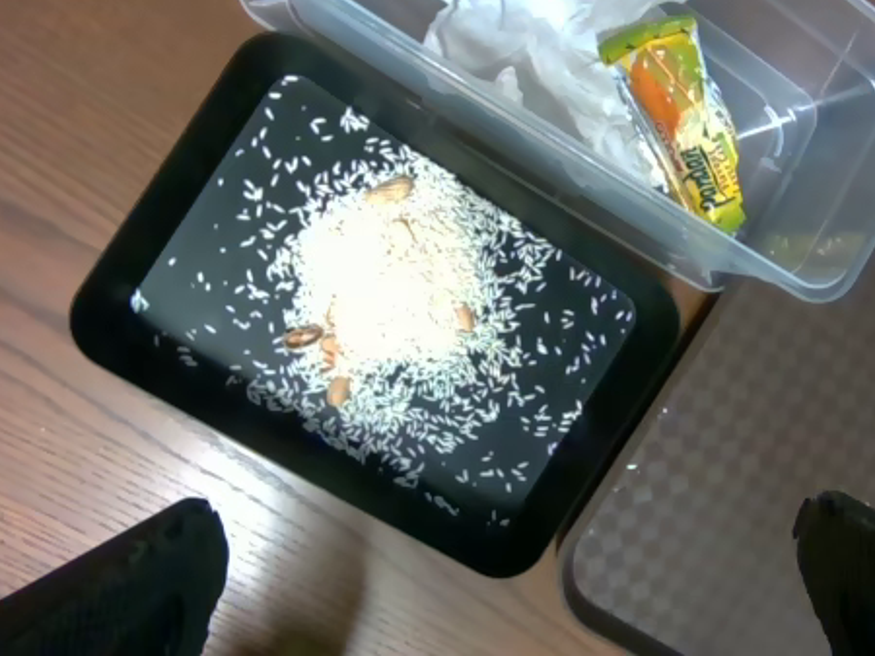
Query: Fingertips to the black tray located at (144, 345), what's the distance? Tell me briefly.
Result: Distance from the fingertips to the black tray: 30.8 centimeters.
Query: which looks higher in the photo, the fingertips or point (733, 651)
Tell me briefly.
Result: The fingertips are higher in the photo.
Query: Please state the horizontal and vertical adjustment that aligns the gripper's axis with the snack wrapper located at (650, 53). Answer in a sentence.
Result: Aligning the claw with the snack wrapper located at (650, 53) in gripper coordinates takes 7.6 centimeters right and 4.6 centimeters up.
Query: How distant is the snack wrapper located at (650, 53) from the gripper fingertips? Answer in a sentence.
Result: The distance from the fingertips to the snack wrapper is 29.7 centimeters.
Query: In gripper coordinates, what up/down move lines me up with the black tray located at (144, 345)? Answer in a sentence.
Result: The TCP, moving up or down in the gripper's own frame to center on the black tray located at (144, 345), needs to go 9.4 centimeters down.
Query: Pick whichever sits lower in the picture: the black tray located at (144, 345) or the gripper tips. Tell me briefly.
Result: In the picture, the gripper tips appear lower than the black tray located at (144, 345).
